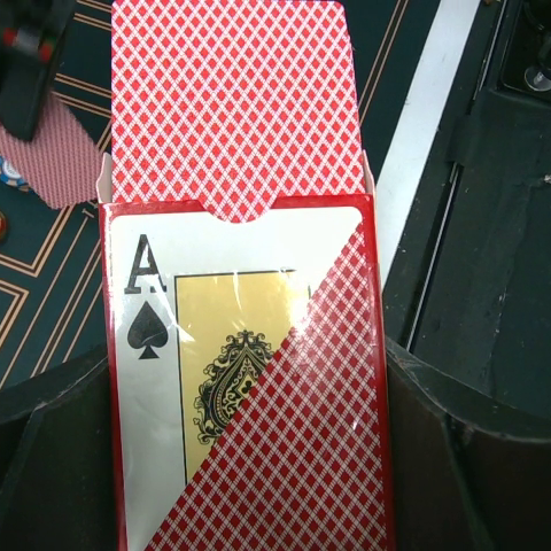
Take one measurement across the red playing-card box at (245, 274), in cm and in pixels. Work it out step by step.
True size ≈ 6.2 cm
Edges: (105, 283), (377, 267)
Apparent size = √((377 - 105)² + (283 - 267)²) = 272 px
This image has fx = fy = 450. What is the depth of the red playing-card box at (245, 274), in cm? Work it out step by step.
Depth = focal length × true size / apparent size = 450 × 6.2 / 272 = 10.3 cm
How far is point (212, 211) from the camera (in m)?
0.105
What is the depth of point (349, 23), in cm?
45.5
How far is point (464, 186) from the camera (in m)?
0.412
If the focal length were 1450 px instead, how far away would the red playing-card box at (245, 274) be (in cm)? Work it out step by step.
Depth = focal length × true size / apparent size = 1450 × 6.2 / 272 = 33.1 cm
